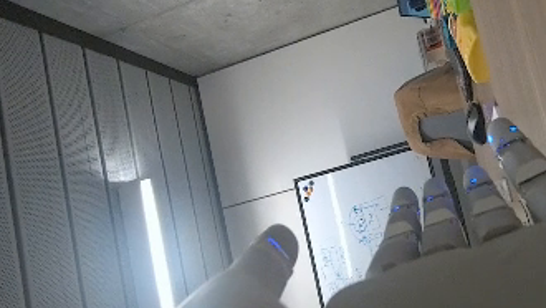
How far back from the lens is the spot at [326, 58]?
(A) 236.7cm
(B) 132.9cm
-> A
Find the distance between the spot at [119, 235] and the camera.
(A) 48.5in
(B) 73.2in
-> B
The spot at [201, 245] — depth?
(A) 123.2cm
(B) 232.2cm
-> B
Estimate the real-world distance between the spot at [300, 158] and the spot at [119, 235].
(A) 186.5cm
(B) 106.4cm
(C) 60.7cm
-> B
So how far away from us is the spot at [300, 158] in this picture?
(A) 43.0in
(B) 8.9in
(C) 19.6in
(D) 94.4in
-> D
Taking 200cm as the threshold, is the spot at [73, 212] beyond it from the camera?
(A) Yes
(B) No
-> B
